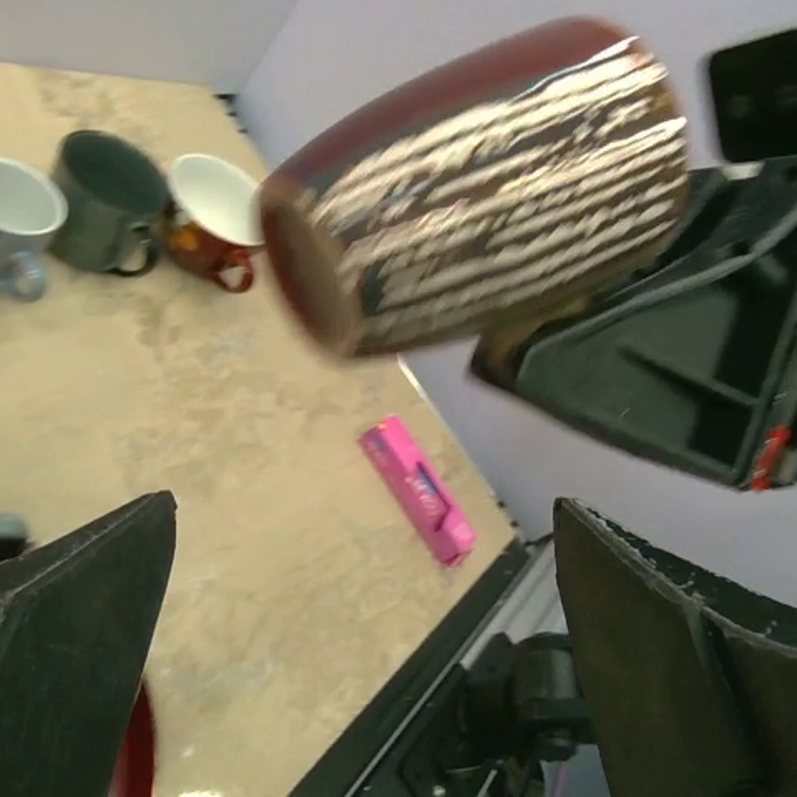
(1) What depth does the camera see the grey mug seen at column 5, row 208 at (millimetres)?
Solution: 478 millimetres.
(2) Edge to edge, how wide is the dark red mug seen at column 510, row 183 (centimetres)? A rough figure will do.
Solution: 6 centimetres.
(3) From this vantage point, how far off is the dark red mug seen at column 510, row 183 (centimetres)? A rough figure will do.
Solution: 13 centimetres.
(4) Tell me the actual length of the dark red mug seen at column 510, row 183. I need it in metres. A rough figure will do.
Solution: 0.09 metres.
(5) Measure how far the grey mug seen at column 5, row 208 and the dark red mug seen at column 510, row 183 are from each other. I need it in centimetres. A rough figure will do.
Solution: 48 centimetres.
